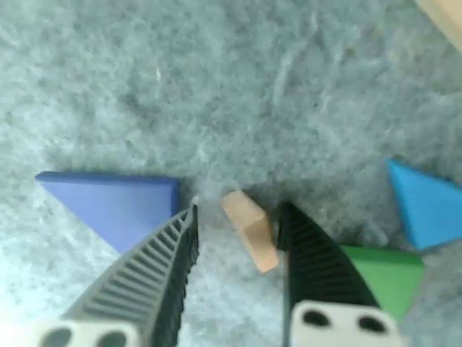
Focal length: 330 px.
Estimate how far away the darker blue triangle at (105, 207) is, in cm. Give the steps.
Real span ~ 2.7 cm
Opposite edges: (103, 239), (108, 172)
Apparent span = sqrt((108 - 103)**2 + (239 - 172)**2) = 67 px
Distance = focal length * real span / apparent span = 330 * 2.7 / 67 = 13.3 cm
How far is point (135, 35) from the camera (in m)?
0.105
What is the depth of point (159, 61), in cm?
10.7
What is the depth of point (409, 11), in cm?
9.6
